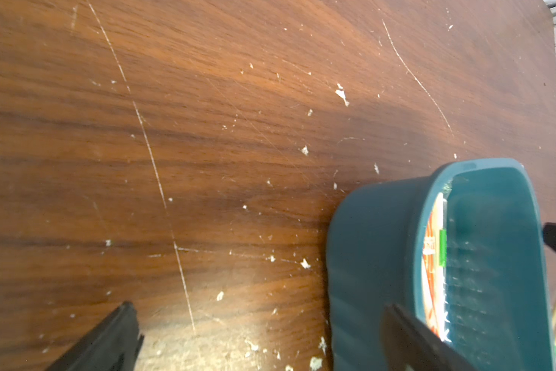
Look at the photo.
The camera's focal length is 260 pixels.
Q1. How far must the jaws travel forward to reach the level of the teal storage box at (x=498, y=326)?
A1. Approximately 63 mm

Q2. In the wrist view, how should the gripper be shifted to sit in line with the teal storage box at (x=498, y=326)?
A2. Right: 192 mm, down: 113 mm

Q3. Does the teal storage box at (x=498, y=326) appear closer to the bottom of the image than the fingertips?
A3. Yes

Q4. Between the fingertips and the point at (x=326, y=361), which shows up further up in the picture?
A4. The fingertips

